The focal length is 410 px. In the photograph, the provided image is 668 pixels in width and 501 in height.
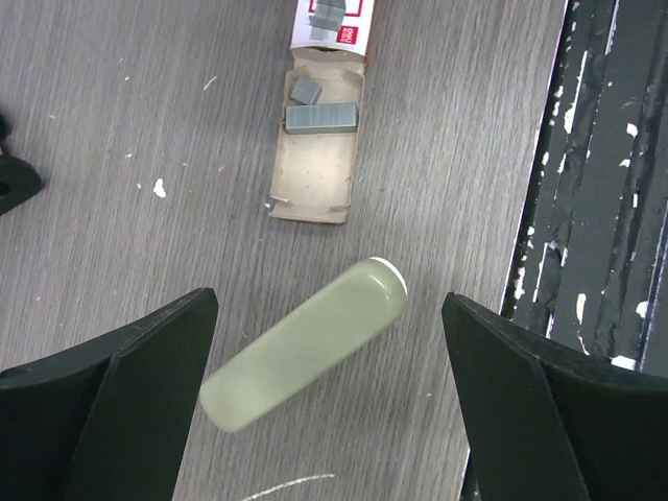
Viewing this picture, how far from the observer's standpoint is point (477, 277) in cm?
20.3

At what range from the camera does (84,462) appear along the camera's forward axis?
7.1 centimetres

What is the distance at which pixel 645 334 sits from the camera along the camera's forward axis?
18.9 centimetres

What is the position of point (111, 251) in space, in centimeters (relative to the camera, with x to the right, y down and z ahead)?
(-12.6, -0.1, 23.0)

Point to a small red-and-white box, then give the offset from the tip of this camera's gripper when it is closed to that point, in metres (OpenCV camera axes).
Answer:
(332, 21), offset (0.001, -0.132, 0.053)

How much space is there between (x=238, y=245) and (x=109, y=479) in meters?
0.148

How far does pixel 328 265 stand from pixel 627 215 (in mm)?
147

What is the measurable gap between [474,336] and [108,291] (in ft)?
0.662

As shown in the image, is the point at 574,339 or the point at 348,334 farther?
the point at 574,339

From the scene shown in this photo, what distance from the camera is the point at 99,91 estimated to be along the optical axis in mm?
235

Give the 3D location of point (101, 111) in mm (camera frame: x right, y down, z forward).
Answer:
(-134, -81, 234)

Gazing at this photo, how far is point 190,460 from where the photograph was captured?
0.219m

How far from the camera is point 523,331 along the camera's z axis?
4.09 inches

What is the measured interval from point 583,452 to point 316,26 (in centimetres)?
20.6

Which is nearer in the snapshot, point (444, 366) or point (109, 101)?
point (444, 366)

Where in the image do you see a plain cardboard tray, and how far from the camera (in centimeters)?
(313, 177), 21.4 centimeters

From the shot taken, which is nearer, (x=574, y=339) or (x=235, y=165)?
(x=574, y=339)

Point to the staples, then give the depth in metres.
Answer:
(321,117), 0.208 metres

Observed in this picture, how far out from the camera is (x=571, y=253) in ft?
0.645

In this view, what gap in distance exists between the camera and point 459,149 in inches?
8.10
